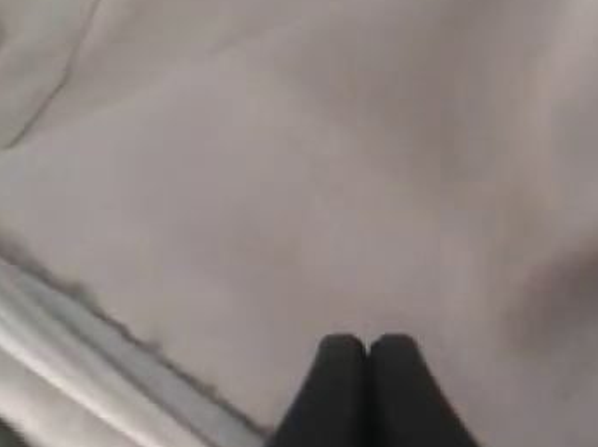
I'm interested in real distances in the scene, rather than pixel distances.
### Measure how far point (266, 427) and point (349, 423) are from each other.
The real-world distance between point (266, 427) and point (349, 423) is approximately 6.3 cm.

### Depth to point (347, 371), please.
Seen from the camera, point (347, 371) lies at a depth of 10.3 cm.

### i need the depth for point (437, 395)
From the lens, point (437, 395) is about 9.8 cm away.

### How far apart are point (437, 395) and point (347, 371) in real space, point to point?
The distance of point (437, 395) from point (347, 371) is about 1.1 cm.

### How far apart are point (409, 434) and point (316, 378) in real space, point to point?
The Euclidean distance from point (409, 434) to point (316, 378) measures 1.7 cm.

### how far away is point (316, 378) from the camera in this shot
The camera's distance to point (316, 378) comes out to 10.3 cm.

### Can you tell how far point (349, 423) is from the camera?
The distance between the lens and point (349, 423) is 9.2 cm.

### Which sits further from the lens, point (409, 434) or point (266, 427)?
Of point (266, 427) and point (409, 434), the one farther from the camera is point (266, 427).

